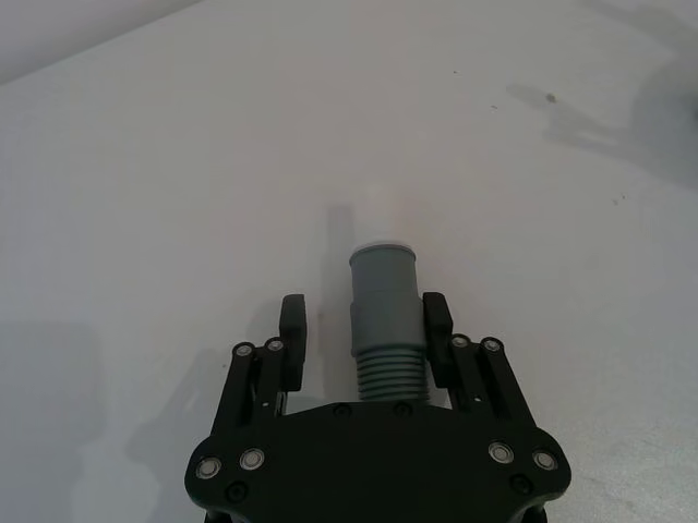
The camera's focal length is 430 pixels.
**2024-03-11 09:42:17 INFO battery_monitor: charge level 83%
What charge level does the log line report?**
The log line reports a charge level of 83%.

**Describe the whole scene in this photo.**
A black two-fingered gripper reaches in from the bottom of the view over a plain, pale surface. A grey cylindrical part with a smooth end and a ribbed section sits between its fingers. Soft shadows fall across the surface, which has a few small dark specks.

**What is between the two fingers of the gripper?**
A grey ribbed cylindrical piece

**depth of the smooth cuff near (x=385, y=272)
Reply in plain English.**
The range from the camera to the smooth cuff near (x=385, y=272) is 15.8 cm.

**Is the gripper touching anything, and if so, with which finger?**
It seems to touch the grey part with its right finger

